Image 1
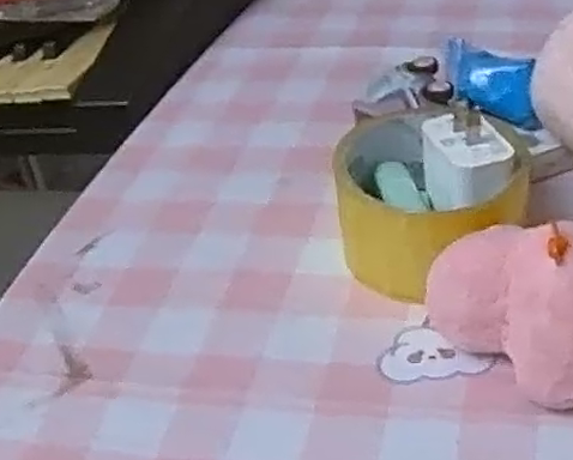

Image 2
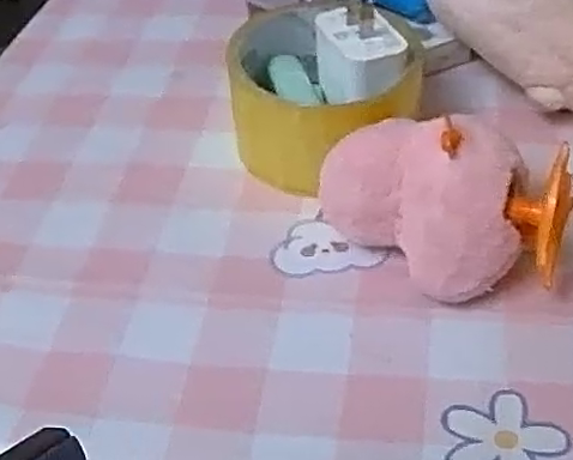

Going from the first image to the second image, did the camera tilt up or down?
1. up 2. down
2
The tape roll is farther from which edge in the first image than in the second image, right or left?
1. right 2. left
2
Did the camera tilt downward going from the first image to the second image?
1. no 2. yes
2
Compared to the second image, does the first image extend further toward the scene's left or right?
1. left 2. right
1
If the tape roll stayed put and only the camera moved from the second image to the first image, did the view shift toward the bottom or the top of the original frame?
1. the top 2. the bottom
1
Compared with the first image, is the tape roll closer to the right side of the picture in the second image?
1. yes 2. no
2
